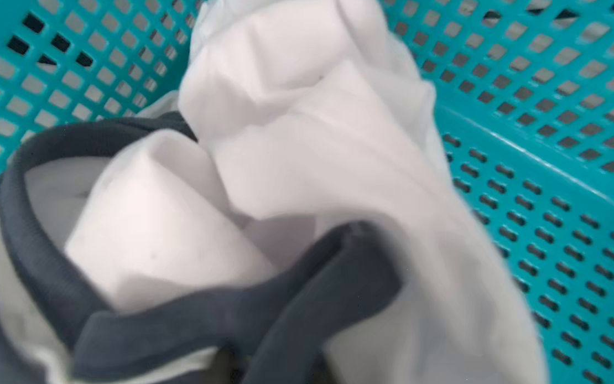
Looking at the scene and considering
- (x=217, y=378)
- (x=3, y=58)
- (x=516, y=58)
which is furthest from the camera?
(x=516, y=58)

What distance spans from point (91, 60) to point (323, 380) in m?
0.20

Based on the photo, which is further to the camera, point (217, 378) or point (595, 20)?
point (595, 20)

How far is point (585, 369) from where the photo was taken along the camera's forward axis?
0.21 m

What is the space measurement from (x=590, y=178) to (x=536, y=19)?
9.4 centimetres

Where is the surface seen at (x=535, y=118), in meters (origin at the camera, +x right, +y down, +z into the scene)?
(0.113, -0.036, 0.203)

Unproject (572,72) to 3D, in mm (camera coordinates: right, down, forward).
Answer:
(113, -49, 175)

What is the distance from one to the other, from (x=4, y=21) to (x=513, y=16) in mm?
211

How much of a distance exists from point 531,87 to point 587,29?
0.03 metres

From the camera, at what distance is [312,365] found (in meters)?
0.09

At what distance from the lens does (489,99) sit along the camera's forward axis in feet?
0.69

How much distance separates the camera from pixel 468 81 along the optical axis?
208 mm

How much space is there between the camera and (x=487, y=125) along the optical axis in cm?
22.0

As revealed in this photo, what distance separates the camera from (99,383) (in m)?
0.09

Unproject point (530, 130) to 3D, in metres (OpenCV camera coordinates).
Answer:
(0.117, -0.032, 0.215)

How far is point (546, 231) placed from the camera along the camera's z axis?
217 mm

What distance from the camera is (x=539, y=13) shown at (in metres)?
0.17

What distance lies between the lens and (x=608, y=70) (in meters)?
0.17

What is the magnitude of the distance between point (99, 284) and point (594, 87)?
0.21 meters

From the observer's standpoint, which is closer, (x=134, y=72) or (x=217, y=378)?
(x=217, y=378)

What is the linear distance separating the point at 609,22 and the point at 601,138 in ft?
0.21

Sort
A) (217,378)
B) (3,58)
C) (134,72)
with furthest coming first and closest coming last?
(134,72) → (3,58) → (217,378)
